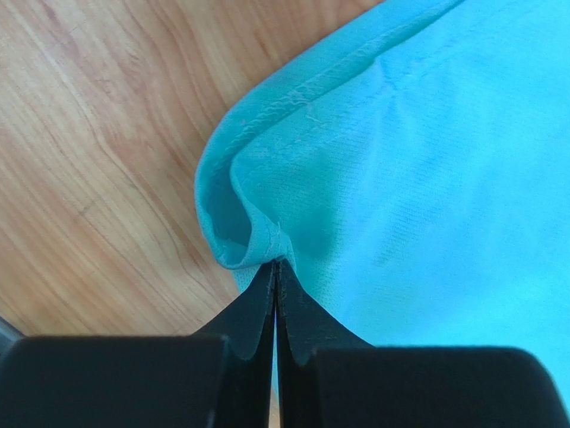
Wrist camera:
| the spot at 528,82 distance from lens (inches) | 6.0 |
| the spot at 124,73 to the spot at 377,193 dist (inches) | 4.0 |
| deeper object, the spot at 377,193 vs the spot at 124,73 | spot at 377,193 |
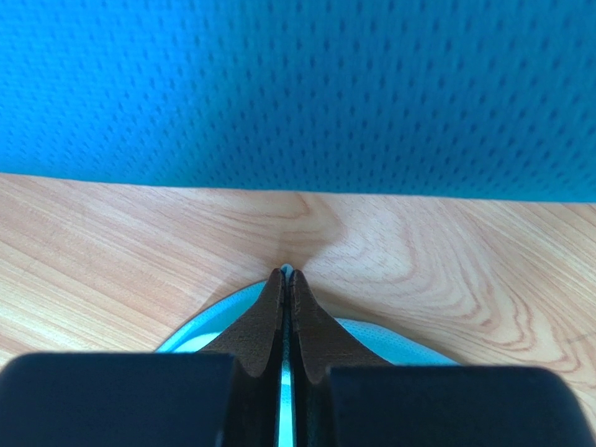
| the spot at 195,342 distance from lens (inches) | 6.1 |
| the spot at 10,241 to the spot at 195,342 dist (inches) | 3.0 |
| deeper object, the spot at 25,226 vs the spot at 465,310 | spot at 465,310 |
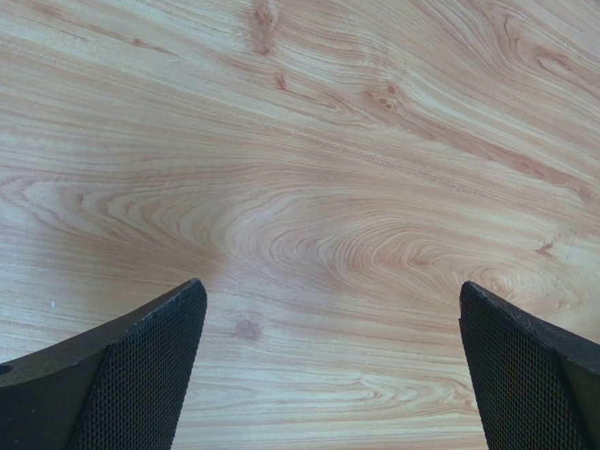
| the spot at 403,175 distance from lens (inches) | 11.5 |
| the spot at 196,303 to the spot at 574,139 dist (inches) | 14.7 |
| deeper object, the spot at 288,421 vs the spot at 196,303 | spot at 288,421 |
